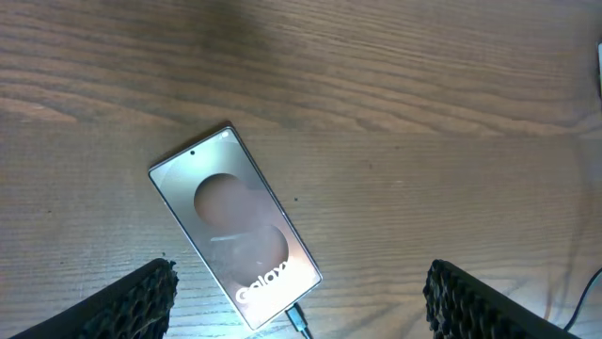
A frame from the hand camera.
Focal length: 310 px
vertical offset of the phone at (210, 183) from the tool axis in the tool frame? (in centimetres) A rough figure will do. 5 cm down
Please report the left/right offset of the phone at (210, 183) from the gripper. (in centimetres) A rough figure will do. 8 cm left
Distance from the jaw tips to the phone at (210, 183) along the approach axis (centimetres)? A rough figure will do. 15 cm
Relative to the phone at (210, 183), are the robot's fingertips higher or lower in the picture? lower
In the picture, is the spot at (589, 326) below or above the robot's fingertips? below
